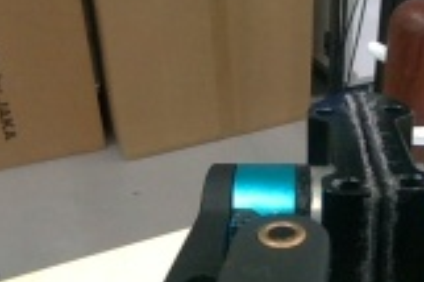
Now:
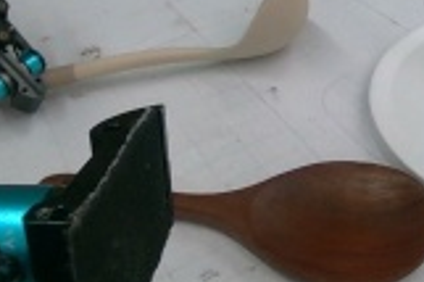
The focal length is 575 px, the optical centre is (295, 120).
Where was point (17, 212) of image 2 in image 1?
out of view
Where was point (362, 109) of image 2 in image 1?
out of view
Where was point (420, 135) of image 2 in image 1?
out of view
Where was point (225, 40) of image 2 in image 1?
out of view
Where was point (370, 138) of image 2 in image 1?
out of view
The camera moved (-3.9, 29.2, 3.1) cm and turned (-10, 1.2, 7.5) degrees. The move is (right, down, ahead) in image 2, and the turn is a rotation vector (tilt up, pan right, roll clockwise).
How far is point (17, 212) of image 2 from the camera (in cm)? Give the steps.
In image 1: out of view, so can't triangulate
Estimated depth ≈ 7.5 cm
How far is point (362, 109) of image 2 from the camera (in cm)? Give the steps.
In image 1: out of view, so can't triangulate
Estimated depth ≈ 35.5 cm
